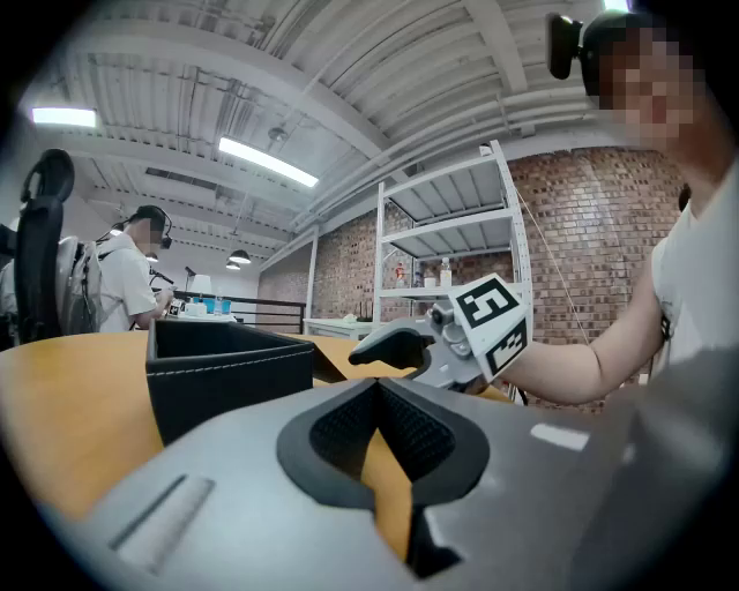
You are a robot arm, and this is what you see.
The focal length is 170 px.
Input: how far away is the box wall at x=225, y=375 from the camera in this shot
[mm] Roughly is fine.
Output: 109
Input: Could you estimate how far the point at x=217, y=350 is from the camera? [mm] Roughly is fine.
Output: 293
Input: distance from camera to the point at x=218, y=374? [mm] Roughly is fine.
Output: 104
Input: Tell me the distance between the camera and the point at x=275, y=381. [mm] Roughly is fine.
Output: 151
